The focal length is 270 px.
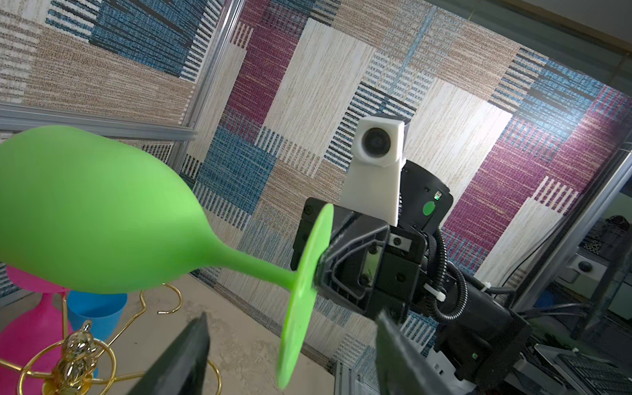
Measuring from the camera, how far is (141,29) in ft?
1.627

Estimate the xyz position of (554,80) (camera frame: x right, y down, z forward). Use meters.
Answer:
(0.542, -0.252, 0.653)

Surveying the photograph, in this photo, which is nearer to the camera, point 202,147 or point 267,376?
point 267,376

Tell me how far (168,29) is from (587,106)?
96.8cm

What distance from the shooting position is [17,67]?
348 mm

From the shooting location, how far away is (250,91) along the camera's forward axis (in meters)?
0.755

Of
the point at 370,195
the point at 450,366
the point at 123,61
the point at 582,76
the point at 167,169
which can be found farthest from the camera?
the point at 582,76

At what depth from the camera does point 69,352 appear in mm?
201

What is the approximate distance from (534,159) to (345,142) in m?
0.451

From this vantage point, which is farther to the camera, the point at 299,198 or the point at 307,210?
the point at 299,198

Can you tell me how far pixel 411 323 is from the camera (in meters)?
0.815

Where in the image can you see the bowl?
(82, 210)

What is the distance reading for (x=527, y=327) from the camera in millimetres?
358

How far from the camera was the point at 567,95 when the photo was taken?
658 mm

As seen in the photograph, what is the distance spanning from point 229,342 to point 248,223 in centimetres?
30.8

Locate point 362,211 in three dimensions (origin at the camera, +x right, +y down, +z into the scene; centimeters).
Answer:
(3.7, 1.1, 23.2)

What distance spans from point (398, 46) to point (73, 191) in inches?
29.10

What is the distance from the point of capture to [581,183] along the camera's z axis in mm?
695
